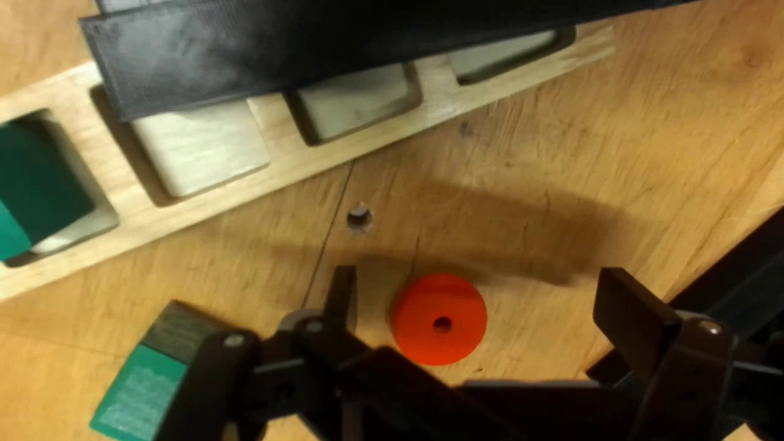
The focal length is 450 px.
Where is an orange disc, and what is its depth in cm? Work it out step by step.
Location: (439, 311)
Endpoints: (392, 319), (486, 319)
Size in pixels = 486 − 392 = 94 px
Real size ≈ 3.6 cm
Depth = focal length × real size ÷ size in pixels = 450 × 3.6 ÷ 94 = 17.2 cm
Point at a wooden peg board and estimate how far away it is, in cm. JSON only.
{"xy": [58, 95], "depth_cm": 12.8}
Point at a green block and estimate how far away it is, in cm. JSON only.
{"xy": [45, 199], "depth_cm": 12.8}
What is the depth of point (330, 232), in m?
0.16
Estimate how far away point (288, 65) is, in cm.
11.7
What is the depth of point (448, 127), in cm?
15.6
